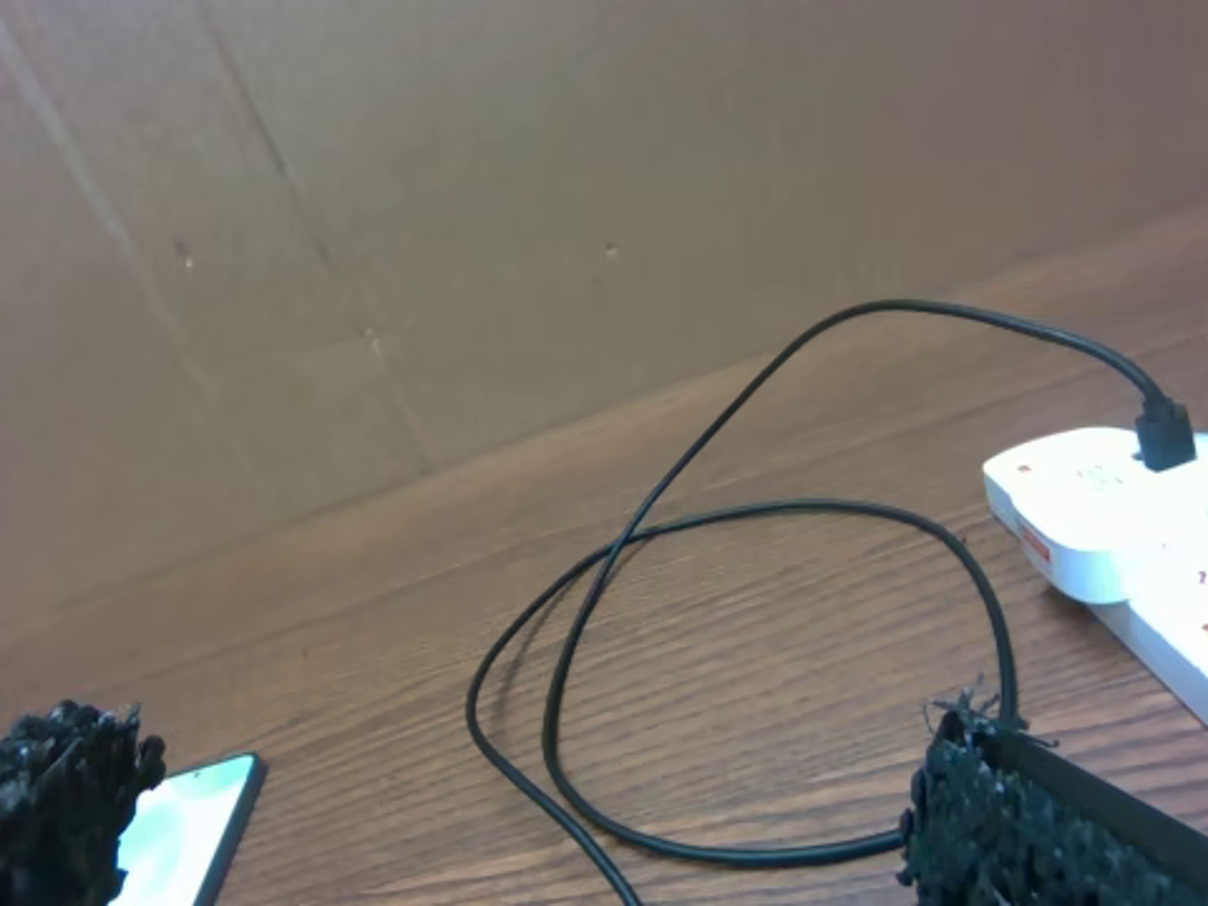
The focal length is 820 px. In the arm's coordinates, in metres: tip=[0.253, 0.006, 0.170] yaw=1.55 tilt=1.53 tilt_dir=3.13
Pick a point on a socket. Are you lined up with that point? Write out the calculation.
Socket: pixel (1196, 539)
Where the gripper would land if lowered vertically: below the image
Gap right in the image ≈ 0.171 m
Gap up in the image ≈ 0.151 m
Image right, in the arm's axes = (cos(yaw), sin(yaw)) = (cos(1.55), sin(1.55)) = (0.021, 1.000)
Image up, in the arm's axes = (-sin(yaw), cos(yaw)) = (-1.000, 0.021)
Move = gap right · image right + gap up · image up = 0.171 · (0.021, 1.000) + 0.151 · (-1.000, 0.021) = (-0.147, 0.174) m
Target = tip + move = (0.253, 0.006) + (-0.147, 0.174) = (0.106, 0.180) m
Length of the move = √((-0.147)² + 0.174²) = 0.228 m
Lined up (within 0.02 m)? 0.228 ≥ 0.02, so no
